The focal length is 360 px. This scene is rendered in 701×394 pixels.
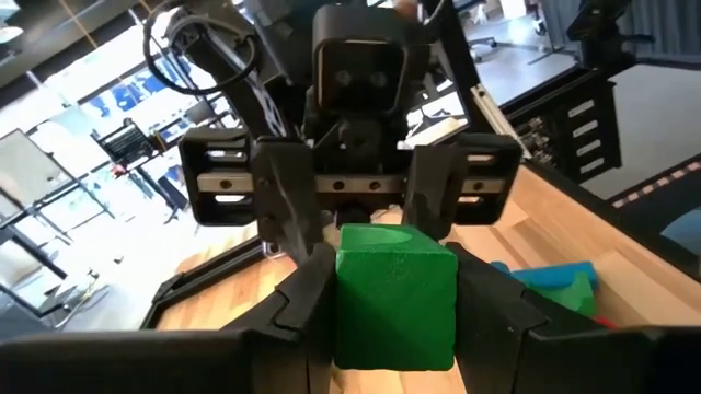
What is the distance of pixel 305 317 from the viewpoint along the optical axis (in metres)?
0.062

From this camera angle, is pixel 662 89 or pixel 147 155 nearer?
pixel 662 89

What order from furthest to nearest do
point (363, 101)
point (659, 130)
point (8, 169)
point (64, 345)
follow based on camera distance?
point (8, 169) → point (659, 130) → point (363, 101) → point (64, 345)

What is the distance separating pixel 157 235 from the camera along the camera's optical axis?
3.955 m

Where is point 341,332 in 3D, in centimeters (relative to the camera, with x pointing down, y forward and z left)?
(3.3, 8.9, 0.3)

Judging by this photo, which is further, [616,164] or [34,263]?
[34,263]

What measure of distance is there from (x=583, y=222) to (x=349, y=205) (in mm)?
325

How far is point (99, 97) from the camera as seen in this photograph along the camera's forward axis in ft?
12.214

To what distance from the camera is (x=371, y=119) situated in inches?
7.90

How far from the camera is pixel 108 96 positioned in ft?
12.248

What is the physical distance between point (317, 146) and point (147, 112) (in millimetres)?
4380

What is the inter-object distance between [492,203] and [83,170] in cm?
487.5

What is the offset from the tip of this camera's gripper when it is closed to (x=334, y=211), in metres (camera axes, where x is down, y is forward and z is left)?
(-0.012, 0.111, 0.022)

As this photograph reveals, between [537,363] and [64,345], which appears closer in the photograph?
[64,345]

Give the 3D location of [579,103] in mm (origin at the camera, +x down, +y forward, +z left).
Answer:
(-172, 625, -402)

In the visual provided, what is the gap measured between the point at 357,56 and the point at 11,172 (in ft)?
15.992

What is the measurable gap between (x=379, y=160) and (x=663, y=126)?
2045mm

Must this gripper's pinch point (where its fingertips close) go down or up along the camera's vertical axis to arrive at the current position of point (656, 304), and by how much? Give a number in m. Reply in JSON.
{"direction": "down", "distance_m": 0.070}

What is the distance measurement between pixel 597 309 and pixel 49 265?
488.6cm

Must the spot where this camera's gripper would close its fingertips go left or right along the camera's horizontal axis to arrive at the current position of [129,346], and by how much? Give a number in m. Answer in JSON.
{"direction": "left", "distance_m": 0.033}

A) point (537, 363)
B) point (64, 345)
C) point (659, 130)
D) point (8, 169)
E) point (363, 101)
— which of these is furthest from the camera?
point (8, 169)

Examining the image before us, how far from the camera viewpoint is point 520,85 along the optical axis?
2777 mm

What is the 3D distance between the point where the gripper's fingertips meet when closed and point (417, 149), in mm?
86

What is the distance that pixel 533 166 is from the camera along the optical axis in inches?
20.77

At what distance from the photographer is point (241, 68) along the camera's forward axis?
1.120 feet

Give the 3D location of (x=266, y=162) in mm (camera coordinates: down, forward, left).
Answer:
(-18, 172, 42)

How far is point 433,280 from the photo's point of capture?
0.087 m
